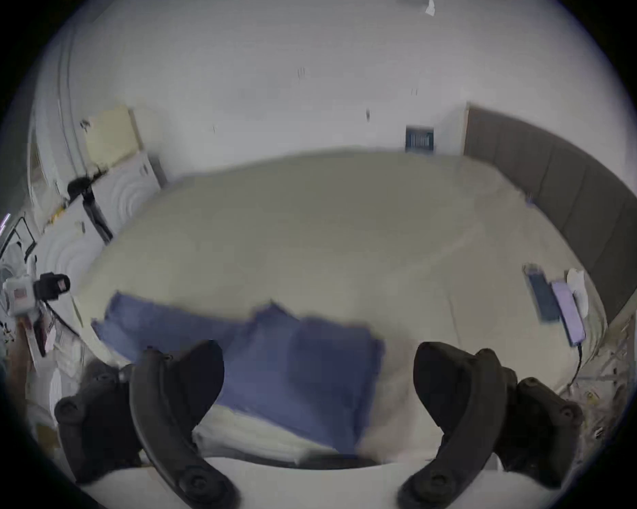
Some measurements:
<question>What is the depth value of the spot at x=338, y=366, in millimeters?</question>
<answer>222 millimeters.</answer>
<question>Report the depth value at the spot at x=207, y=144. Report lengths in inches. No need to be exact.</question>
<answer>I'd say 41 inches.</answer>
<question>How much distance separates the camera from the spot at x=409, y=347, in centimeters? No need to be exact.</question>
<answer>The camera is 23 centimeters from the spot at x=409, y=347.</answer>
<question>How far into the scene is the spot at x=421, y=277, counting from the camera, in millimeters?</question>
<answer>Roughly 310 millimeters from the viewpoint.</answer>
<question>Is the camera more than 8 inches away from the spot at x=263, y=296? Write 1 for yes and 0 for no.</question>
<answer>1</answer>
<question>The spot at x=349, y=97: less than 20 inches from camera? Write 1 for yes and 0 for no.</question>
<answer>0</answer>
